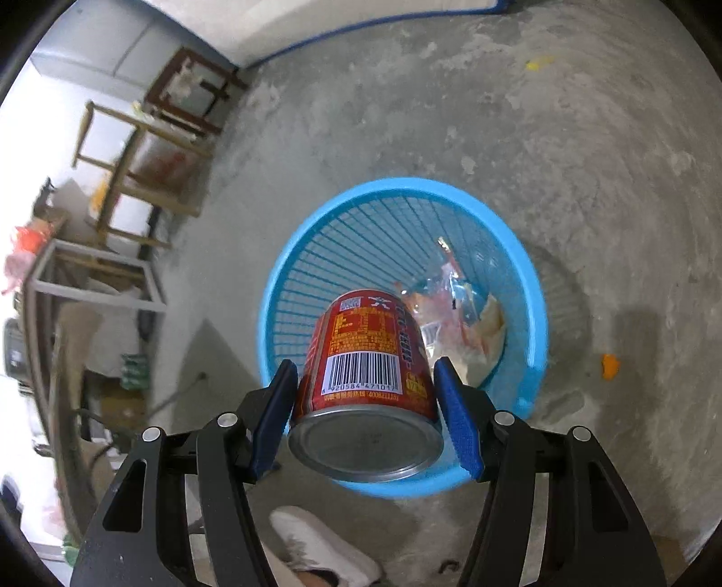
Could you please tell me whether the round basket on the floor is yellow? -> No, it's blue.
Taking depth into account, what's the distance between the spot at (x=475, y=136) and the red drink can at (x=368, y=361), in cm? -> ~45.0cm.
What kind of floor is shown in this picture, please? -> It is a bare, grey concrete floor with some stains.
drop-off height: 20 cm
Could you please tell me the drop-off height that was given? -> 20 cm
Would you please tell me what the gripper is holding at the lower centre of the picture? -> A red can.
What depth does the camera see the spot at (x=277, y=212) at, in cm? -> ~61.3cm.
